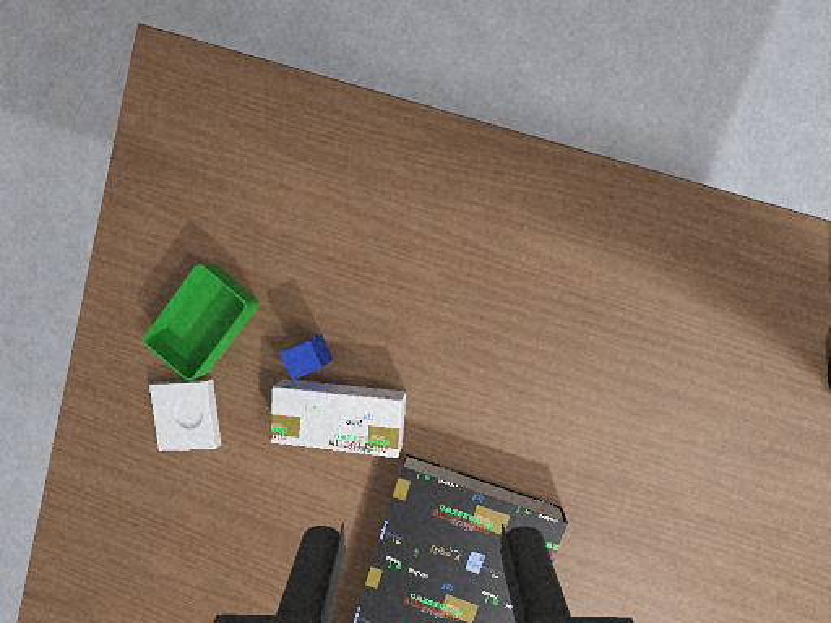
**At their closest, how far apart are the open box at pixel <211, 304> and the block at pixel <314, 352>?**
0.054m

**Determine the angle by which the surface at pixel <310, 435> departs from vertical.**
90 deg

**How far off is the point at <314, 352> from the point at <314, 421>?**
0.069m

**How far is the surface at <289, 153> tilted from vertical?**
90 deg

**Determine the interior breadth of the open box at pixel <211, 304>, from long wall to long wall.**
0.062m

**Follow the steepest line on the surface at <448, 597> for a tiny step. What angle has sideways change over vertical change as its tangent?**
90 deg

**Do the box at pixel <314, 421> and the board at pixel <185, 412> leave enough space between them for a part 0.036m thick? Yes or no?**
yes

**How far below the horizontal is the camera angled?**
81 deg

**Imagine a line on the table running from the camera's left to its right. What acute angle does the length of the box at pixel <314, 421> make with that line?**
4 deg

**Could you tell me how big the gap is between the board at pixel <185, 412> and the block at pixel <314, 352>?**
0.098m

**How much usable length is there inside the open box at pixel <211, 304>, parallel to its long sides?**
0.100m

